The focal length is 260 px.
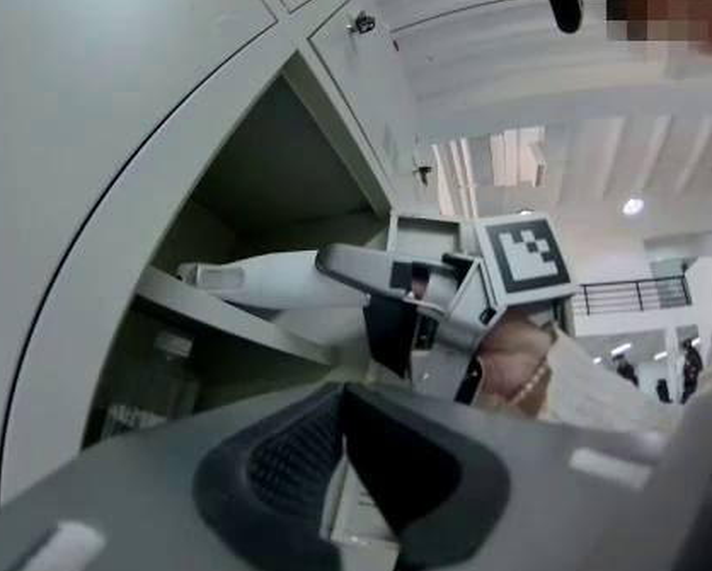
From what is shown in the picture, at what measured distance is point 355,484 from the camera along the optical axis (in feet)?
0.818

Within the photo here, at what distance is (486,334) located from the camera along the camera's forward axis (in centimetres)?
16.3

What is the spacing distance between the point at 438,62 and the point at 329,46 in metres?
1.506

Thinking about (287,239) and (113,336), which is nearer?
(113,336)

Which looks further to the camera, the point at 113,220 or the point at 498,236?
the point at 498,236

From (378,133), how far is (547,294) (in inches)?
11.68

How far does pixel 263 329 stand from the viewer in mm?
219

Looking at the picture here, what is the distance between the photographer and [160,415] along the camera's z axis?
200mm

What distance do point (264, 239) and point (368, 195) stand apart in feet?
0.917

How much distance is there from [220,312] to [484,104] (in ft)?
5.482

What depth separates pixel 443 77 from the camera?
122.4 centimetres

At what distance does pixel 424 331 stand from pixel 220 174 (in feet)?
1.302

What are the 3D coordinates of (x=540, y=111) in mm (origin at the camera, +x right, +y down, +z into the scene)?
(1086, -954, 1117)

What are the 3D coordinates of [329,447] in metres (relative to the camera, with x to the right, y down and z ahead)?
(-0.010, 0.067, 0.098)

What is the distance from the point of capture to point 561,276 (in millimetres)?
151

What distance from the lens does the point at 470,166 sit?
3.884 metres

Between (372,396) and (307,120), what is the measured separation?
0.290 meters

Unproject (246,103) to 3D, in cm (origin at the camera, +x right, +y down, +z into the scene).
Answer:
(-6.8, -11.5, 12.9)

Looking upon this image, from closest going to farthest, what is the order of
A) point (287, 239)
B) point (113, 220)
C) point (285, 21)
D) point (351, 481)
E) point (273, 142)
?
1. point (113, 220)
2. point (285, 21)
3. point (351, 481)
4. point (273, 142)
5. point (287, 239)

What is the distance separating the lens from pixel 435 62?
1.168 meters

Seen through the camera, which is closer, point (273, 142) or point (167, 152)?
point (167, 152)

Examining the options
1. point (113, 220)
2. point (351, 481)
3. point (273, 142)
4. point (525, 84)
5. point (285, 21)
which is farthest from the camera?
point (525, 84)

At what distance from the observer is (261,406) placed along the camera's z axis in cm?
8.4
